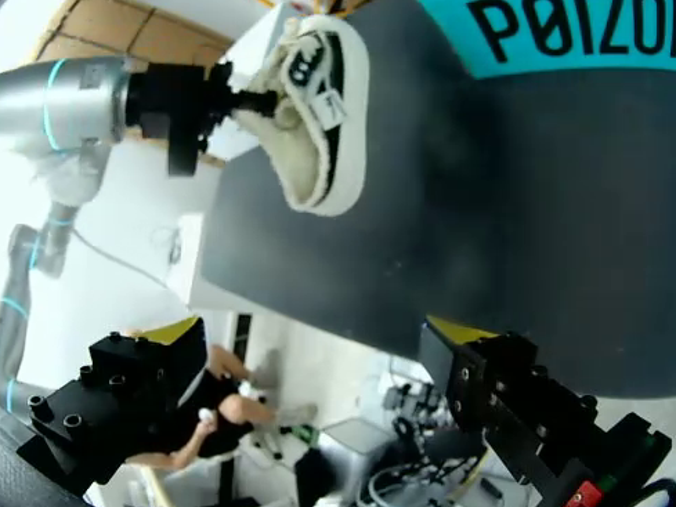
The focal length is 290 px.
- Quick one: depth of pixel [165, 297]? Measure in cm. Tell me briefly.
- Looks like 147.6 cm.
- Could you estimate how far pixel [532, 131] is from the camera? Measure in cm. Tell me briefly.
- Approximately 25.6 cm.
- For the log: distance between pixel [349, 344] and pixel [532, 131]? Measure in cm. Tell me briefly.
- Around 121.0 cm, point to point.
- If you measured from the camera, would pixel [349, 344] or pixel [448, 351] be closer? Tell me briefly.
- I'd say pixel [448, 351].
